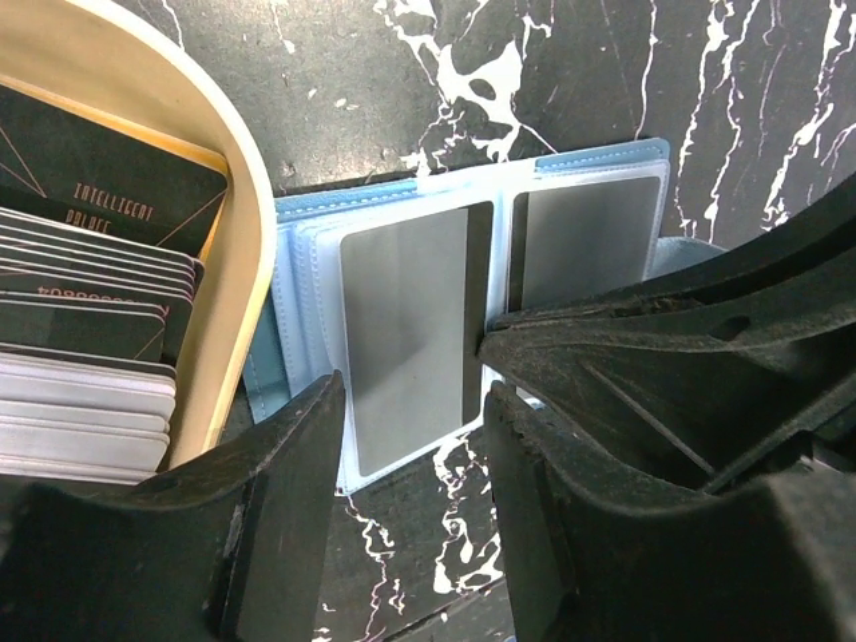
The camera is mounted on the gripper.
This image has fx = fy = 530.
Relative to where the hand is now, is the black card at pixel (121, 186) left or right?
left

Please estimate how far the black card at pixel (121, 186) lies ahead of the gripper tips along its pointing axis. Use millimetres. Digits only.
9

